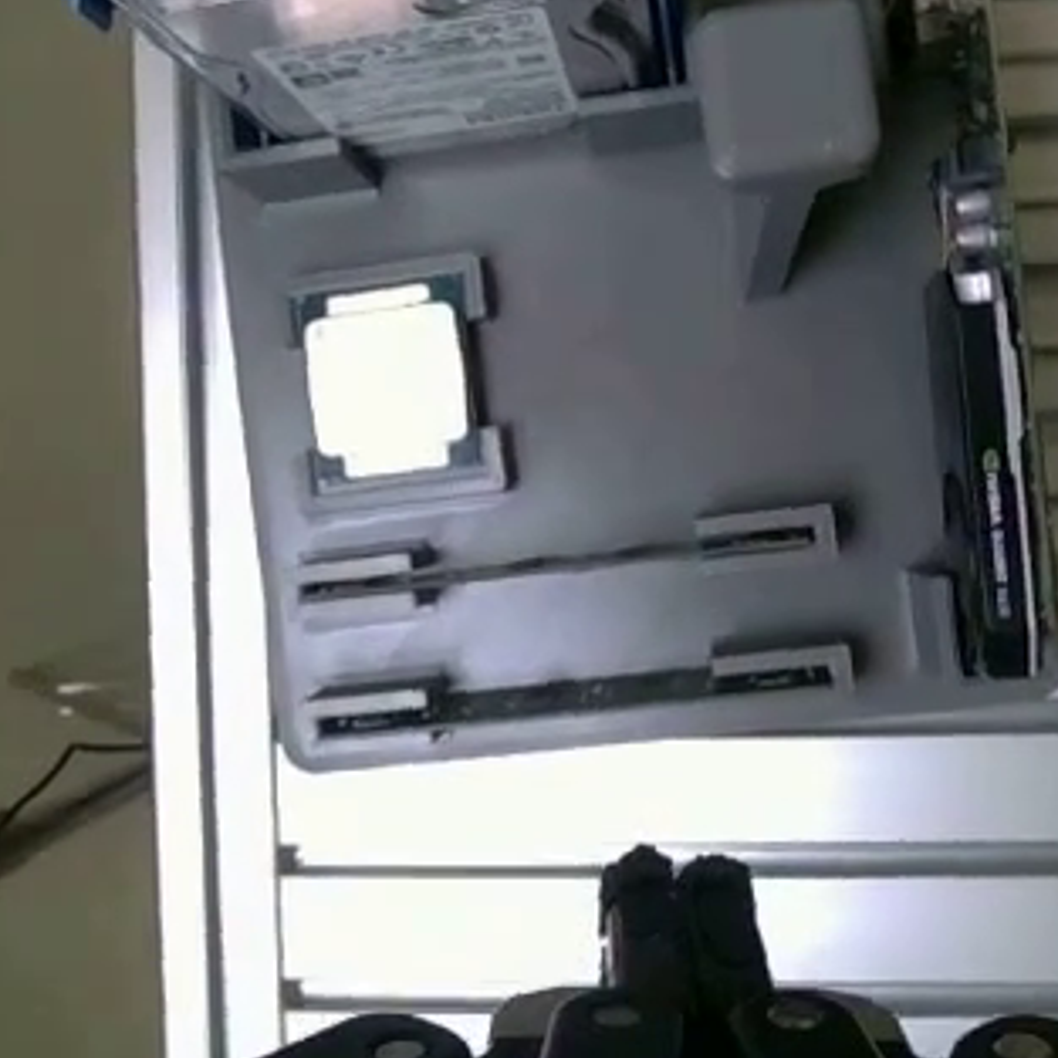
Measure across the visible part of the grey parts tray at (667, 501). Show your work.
Physical size ≈ 16.6 cm
Edges: (599, 98), (674, 736)
Apparent size = √((674 - 599)² + (736 - 98)²) = 642 px
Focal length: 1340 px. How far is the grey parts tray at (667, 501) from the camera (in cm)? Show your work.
Distance from the camera = focal length · physical size / apparent size = 1340 · 16.6 / 642 = 34.6 cm
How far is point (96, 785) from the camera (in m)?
0.71
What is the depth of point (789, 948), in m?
0.36
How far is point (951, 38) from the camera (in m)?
0.29
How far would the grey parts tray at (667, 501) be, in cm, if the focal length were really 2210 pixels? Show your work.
Distance from the camera = focal length · physical size / apparent size = 2210 · 16.6 / 642 = 57.1 cm
